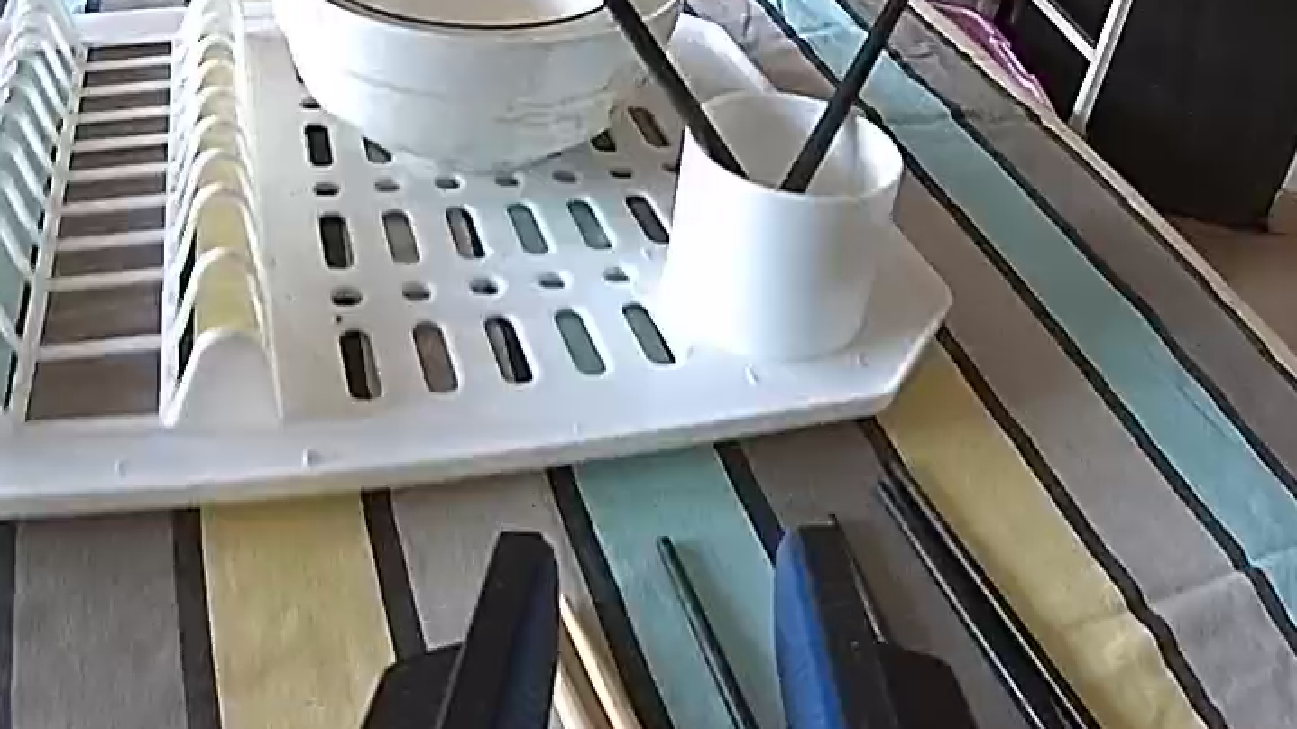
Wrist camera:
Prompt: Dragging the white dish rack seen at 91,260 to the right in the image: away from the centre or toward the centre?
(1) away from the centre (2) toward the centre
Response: (2)

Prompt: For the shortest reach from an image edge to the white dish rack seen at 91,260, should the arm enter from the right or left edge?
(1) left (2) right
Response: (1)

